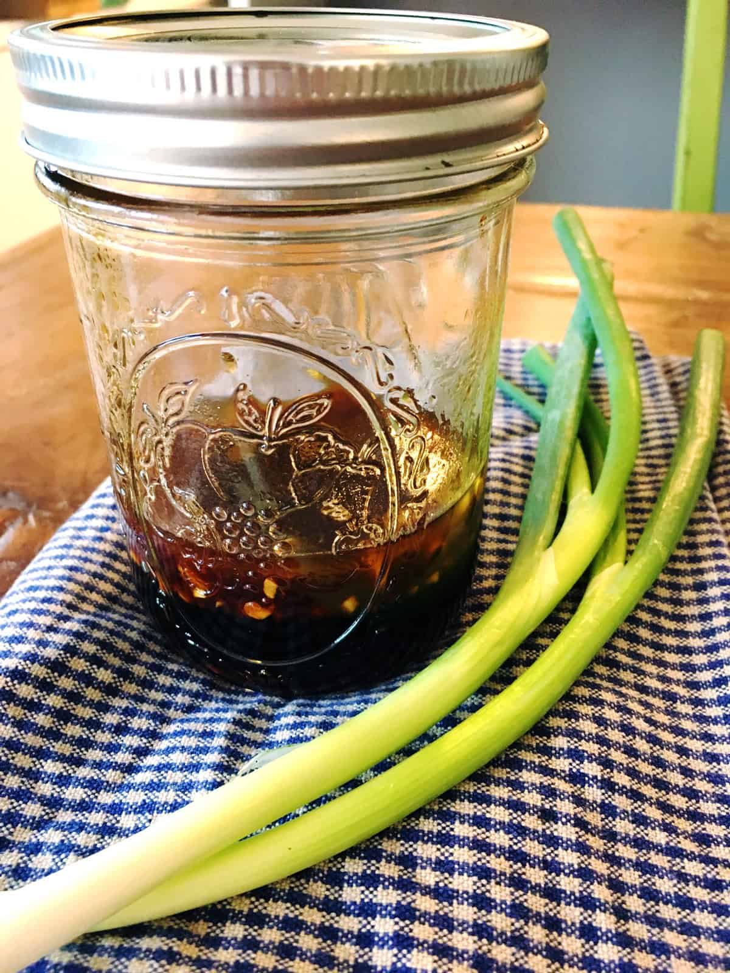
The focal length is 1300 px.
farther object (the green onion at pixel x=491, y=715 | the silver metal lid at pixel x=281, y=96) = green onion
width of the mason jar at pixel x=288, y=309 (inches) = 2.6
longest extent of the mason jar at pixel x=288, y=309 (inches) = 4.2
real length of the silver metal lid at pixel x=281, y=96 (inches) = 2.6
